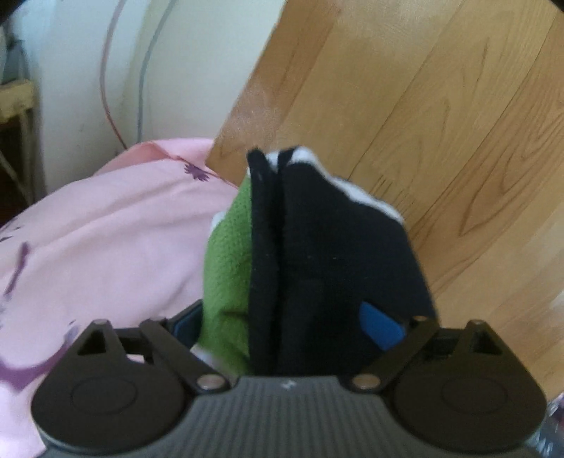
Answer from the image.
1. distance camera the spot at pixel (413, 37)
~16 cm
2. camera to the spot at pixel (163, 131) distance pls
~31 cm
3. What's the range from the camera to the spot at pixel (138, 119)?
~31 cm
